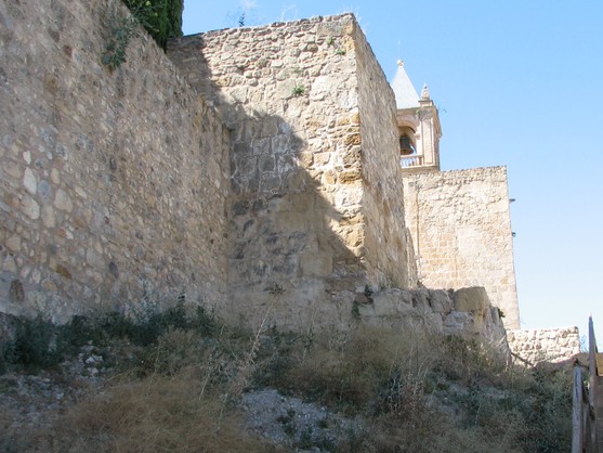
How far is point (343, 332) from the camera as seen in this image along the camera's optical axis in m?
10.1

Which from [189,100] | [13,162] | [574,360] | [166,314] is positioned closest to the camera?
[13,162]

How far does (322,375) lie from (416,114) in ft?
107

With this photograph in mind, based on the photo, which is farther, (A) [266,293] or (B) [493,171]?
(B) [493,171]

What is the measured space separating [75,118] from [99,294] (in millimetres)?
1726

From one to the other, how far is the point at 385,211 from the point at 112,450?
324 inches

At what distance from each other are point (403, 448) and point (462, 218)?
1884 cm

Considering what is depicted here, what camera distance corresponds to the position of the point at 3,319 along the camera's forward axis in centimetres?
698

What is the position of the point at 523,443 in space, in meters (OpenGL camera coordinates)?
(2.05, -2.01, -7.89)

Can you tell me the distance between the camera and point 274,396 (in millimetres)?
7873

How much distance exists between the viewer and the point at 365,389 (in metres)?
8.08

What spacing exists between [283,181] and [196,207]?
1.50 meters

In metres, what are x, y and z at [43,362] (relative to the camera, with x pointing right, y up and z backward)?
(-2.05, -1.08, -7.02)

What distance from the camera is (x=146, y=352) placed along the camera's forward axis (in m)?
7.76

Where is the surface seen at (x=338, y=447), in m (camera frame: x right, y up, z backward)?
(0.30, -1.77, -6.96)

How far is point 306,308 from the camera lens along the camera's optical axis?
451 inches

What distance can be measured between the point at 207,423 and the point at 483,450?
2439 millimetres

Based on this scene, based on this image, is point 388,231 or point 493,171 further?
point 493,171

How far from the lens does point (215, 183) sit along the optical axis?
39.2ft

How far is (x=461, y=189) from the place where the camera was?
2566 centimetres

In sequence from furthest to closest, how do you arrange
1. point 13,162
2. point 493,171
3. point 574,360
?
1. point 493,171
2. point 574,360
3. point 13,162

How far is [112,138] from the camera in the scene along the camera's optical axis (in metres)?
9.27

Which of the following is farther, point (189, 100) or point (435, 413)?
point (189, 100)
